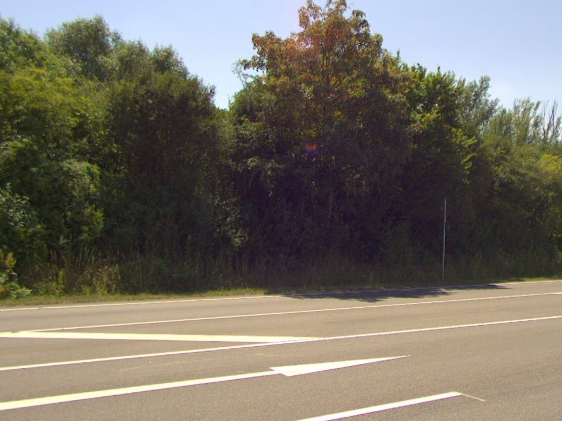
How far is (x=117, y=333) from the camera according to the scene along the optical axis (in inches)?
331

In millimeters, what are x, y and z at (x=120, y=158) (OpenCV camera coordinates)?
(-5910, -1843, 20386)

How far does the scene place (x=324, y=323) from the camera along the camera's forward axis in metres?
9.76

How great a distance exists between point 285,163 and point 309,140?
1.75 metres

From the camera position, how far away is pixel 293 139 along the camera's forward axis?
71.1 ft

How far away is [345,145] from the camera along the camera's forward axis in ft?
59.8

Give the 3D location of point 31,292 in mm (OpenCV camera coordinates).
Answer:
(-6540, 2100, 14394)

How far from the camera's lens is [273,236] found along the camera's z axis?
19944 mm

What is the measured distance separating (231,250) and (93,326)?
10.3 meters

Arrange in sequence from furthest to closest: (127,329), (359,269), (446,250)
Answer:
(446,250)
(359,269)
(127,329)

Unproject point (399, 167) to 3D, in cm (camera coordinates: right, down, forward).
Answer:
(523, -182, 2312)

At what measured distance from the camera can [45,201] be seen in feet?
56.0

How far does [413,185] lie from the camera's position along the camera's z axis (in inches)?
973

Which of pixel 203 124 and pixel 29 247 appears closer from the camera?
pixel 29 247

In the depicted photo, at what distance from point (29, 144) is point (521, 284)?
1705 cm

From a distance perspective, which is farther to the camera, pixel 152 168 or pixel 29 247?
pixel 152 168

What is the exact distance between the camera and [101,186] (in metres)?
17.9

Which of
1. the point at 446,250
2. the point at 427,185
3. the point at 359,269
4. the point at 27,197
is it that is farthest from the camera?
the point at 446,250

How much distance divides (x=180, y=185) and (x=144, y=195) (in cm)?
136

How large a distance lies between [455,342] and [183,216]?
1322 cm

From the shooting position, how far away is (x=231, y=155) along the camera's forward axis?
2192 centimetres

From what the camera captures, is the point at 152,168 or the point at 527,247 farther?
the point at 527,247

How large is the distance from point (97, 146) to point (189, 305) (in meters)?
10.0
